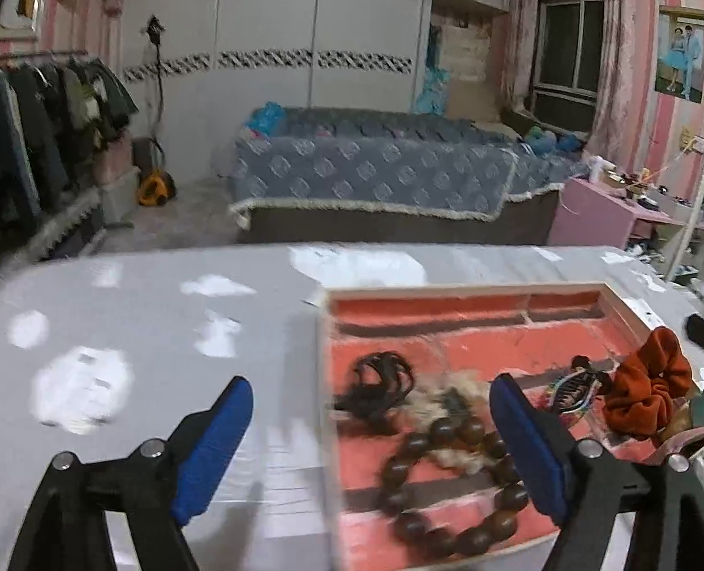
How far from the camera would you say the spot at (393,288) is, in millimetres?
around 319 mm

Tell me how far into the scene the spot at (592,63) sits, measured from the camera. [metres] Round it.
around 1.95 m

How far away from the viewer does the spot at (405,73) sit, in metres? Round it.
around 2.94 m

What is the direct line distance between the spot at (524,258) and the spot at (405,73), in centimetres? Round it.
around 323 cm

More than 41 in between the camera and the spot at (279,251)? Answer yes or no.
no

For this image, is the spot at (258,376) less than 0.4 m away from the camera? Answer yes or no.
yes

